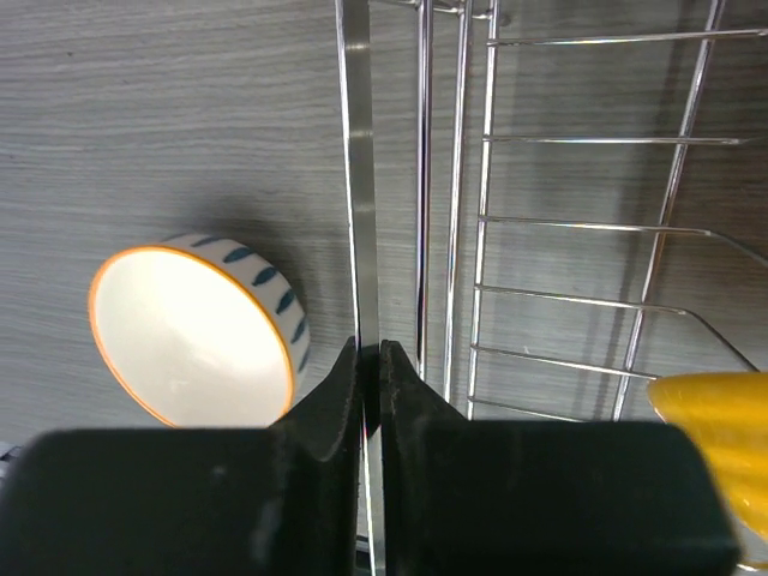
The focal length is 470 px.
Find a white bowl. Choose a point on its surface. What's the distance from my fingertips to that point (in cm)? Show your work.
Where the fingertips would meet: pixel (374, 348), depth ≈ 14.9 cm
White bowl: pixel (192, 346), depth ≈ 26.0 cm
Forward = object depth - fingertip depth = 26.0 - 14.9 = 11.1 cm
Right of the fingertips ≈ -10.3 cm
Down from the fingertips ≈ 1.3 cm
Distance = √(forward² + right² + down²) = √(11.1² + (-10.3)² + 1.3²) = 15.2 cm
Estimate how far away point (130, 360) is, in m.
0.246
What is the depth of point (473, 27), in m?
0.174
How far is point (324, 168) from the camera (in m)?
0.217
